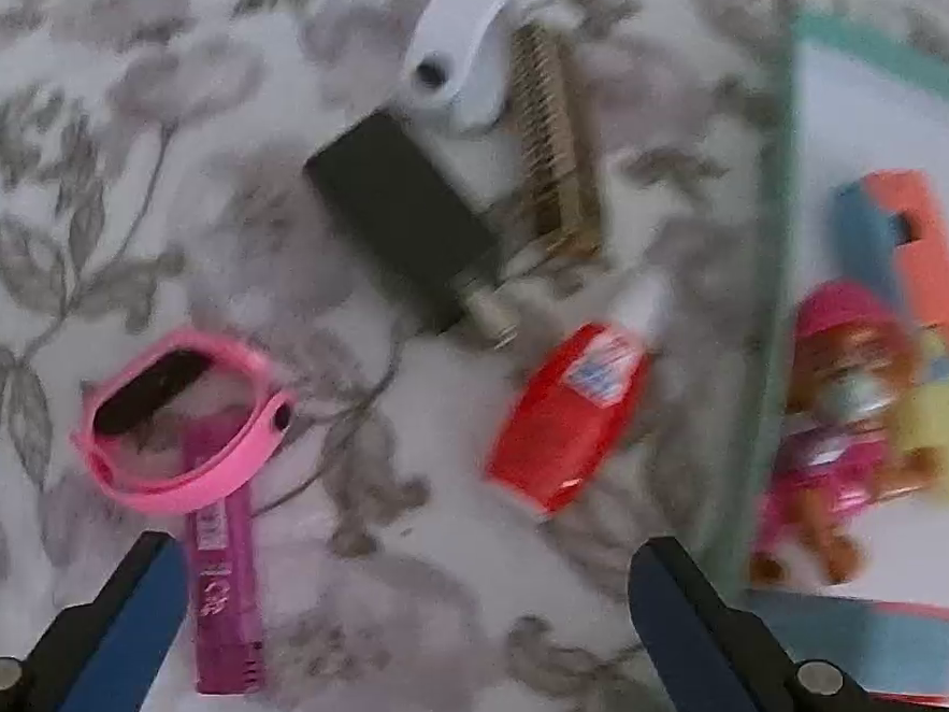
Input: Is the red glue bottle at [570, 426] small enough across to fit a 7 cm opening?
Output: Yes.
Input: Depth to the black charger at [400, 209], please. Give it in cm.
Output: Roughly 16.4 cm.
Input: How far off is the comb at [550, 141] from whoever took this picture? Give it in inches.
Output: Roughly 7.2 in.
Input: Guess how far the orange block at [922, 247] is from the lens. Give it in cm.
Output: Roughly 15.7 cm.
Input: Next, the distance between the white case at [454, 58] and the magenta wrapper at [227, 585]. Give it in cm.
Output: Roughly 16.0 cm.
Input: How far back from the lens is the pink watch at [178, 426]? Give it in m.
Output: Roughly 0.195 m.
